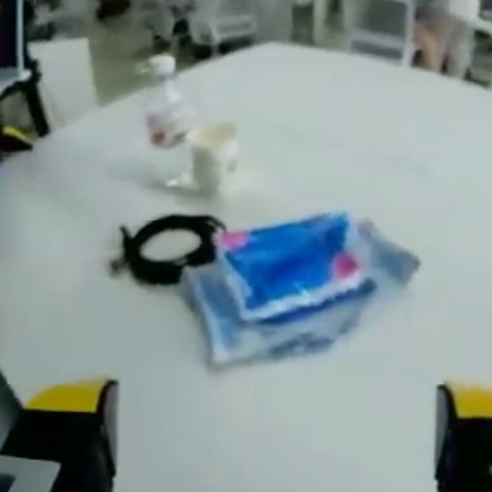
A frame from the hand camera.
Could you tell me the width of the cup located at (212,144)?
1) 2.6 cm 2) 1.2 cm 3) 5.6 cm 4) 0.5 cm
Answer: 3)
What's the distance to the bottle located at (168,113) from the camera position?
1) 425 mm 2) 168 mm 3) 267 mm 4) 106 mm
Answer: 1)
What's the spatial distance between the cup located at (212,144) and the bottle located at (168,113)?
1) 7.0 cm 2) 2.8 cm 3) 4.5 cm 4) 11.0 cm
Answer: 1)
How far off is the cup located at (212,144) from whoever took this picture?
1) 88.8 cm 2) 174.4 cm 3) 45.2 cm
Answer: 3)
